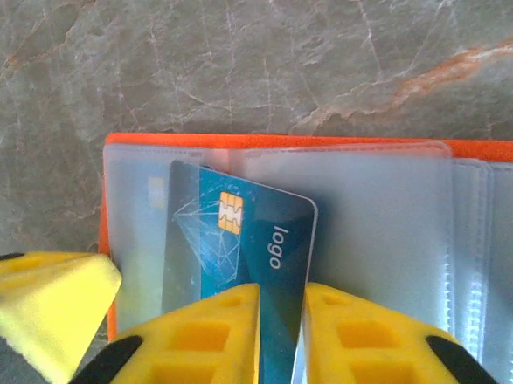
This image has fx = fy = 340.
Query: The open card holder at (331, 145) is to the right of the end effector, true? True or false?
Result: True
Query: What distance along the pointing axis separates the jaws from the teal card at (253, 236) (inches)?
Result: 0.3 inches
Query: what correction lines the end effector up with the teal card at (253, 236)? horizontal and vertical
Use inches.
Result: 0.3 inches left and 0.6 inches up
Query: From the camera's perspective on the wrist, up or down to point at the open card holder at (331, 145)?
Result: Up
